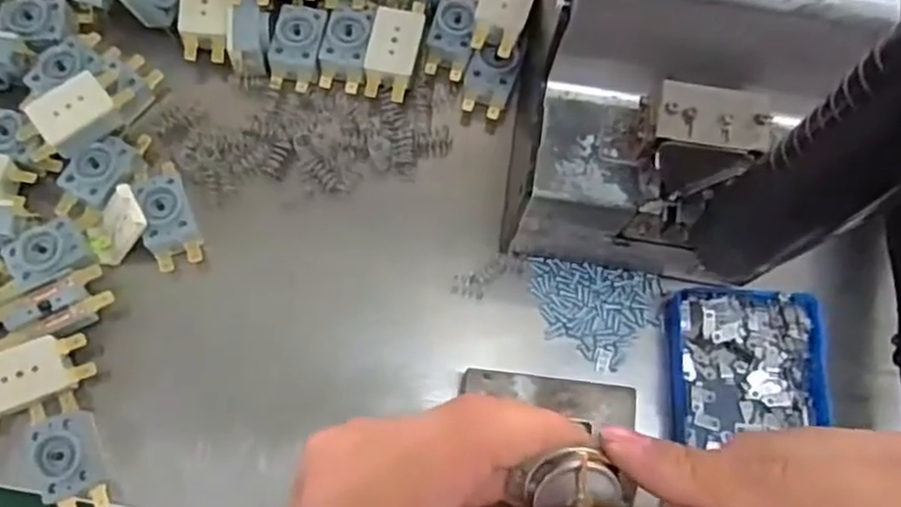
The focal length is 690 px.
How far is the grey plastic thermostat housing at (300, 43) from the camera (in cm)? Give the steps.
Opposite edges: (312, 7), (297, 92)
Physical size ~ 4.7 cm
Size in pixels = sqrt((312 - 297)**2 + (92 - 7)**2) = 86 px
Depth = focal length * physical size / size in pixels = 690 * 4.7 / 86 = 37.7 cm
